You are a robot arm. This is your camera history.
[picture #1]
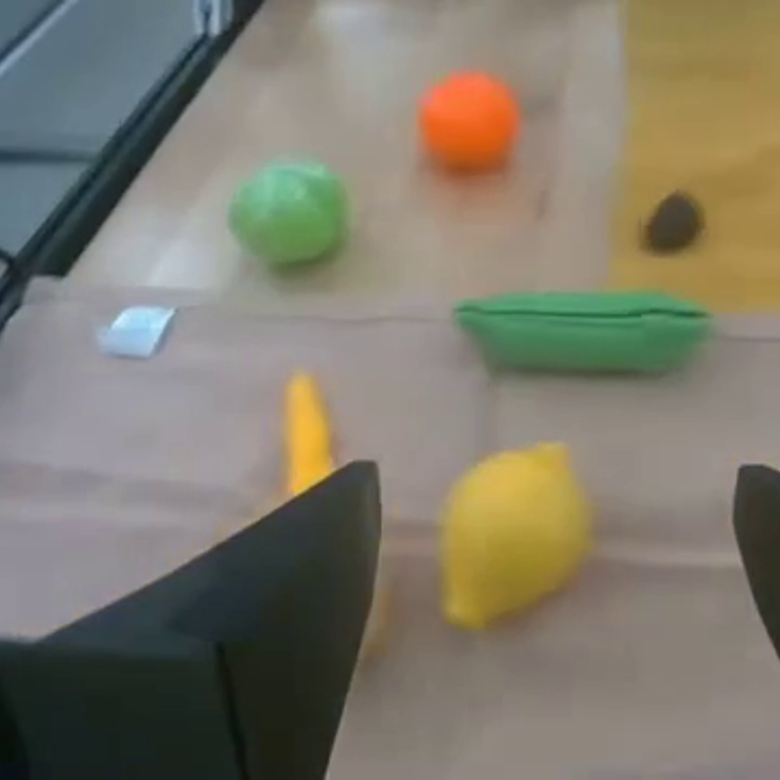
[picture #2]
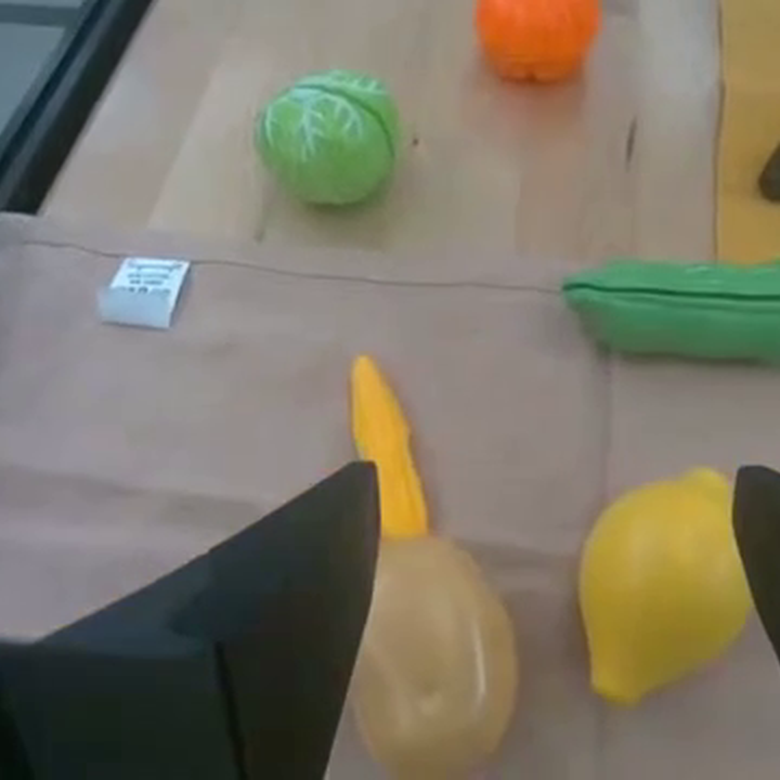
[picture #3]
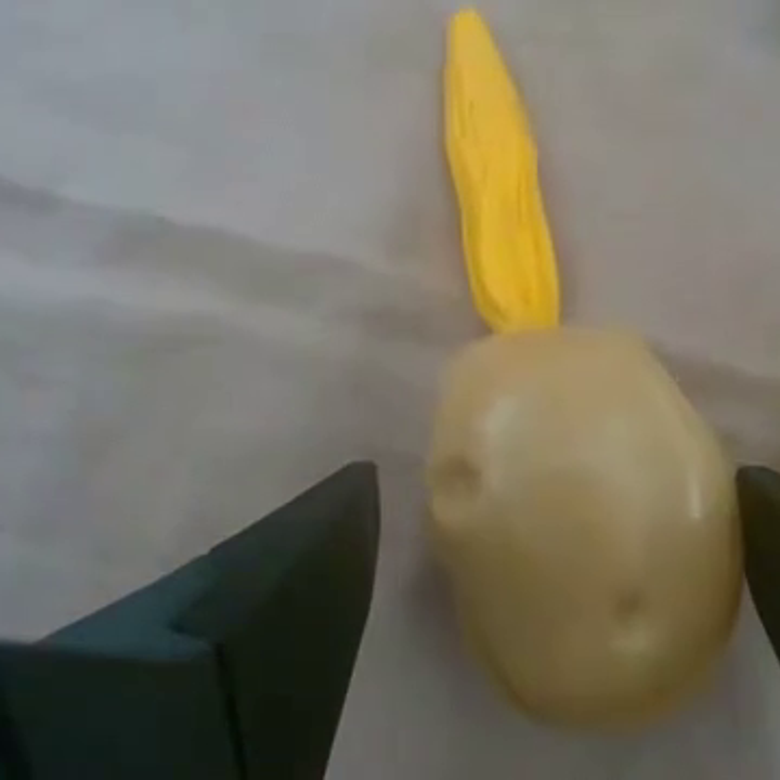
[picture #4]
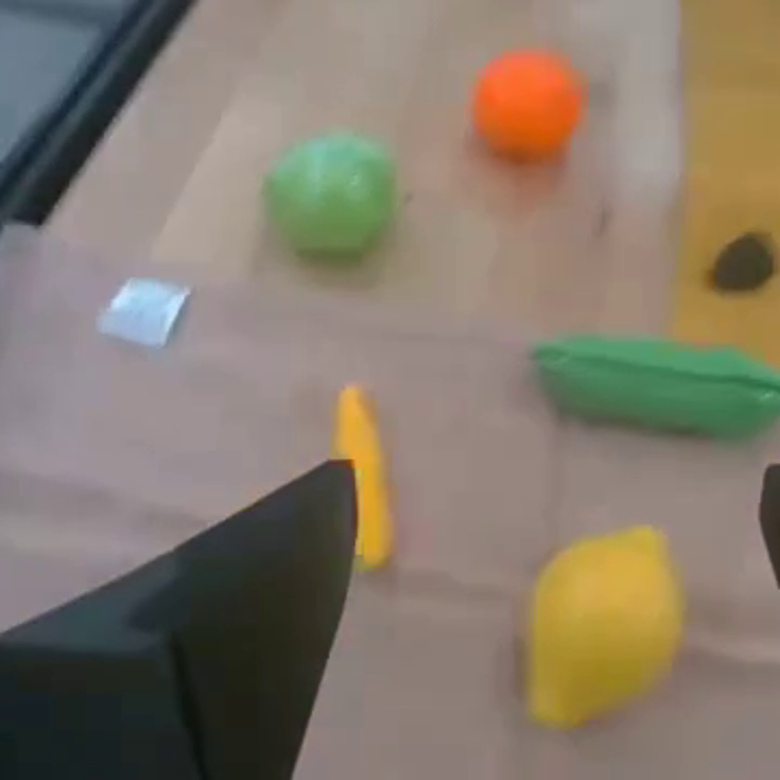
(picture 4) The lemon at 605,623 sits 190 mm from the camera.
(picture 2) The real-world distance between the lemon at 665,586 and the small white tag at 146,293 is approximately 203 mm.
